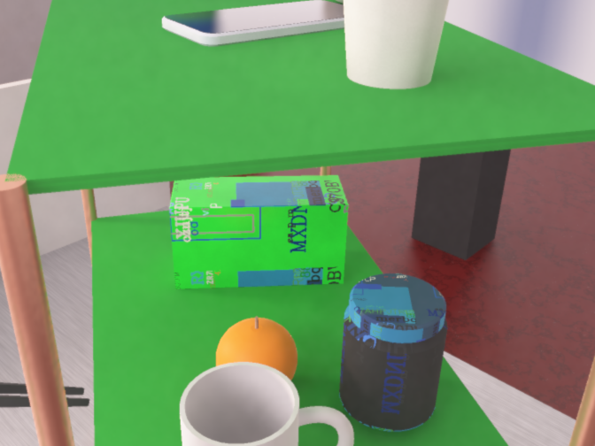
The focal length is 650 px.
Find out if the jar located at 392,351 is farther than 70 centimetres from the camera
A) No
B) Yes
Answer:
A
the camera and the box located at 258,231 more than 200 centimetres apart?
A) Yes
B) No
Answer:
B
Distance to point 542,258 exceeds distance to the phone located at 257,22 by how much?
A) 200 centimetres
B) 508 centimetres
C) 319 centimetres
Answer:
A
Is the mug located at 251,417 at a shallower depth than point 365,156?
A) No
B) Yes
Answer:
A
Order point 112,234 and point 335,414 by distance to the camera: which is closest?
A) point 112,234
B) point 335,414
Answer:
B
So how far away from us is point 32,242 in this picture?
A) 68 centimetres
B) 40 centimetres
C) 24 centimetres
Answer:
C
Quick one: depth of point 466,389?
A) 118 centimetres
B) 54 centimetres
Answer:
B
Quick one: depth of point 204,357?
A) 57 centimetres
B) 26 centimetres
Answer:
A
